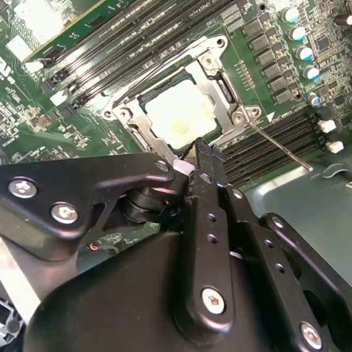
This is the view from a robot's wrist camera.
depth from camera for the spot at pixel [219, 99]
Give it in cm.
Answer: 20.3 cm
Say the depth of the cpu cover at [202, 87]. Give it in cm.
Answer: 19.7 cm
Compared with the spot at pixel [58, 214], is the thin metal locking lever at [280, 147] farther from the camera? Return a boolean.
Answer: True
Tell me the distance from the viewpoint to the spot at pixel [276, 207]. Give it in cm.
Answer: 22.6 cm
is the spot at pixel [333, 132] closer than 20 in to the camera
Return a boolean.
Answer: True
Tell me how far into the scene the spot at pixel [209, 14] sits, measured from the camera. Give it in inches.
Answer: 7.0 in
